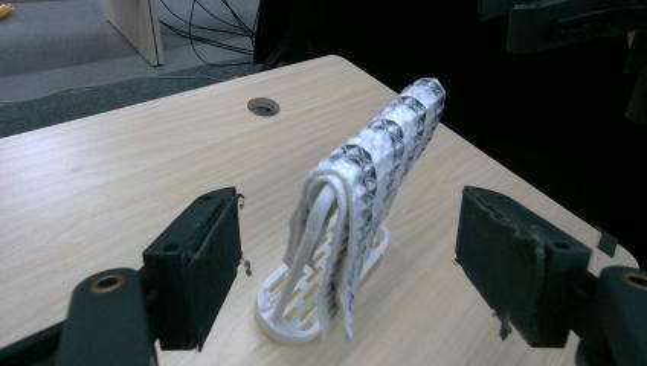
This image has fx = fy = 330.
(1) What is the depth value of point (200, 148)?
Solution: 413 mm.
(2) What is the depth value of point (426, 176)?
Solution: 475 mm.
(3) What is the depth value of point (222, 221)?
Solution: 82 mm.
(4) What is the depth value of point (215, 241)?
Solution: 79 mm.
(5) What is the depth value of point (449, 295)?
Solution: 350 mm.
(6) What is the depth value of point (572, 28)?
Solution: 164 mm.
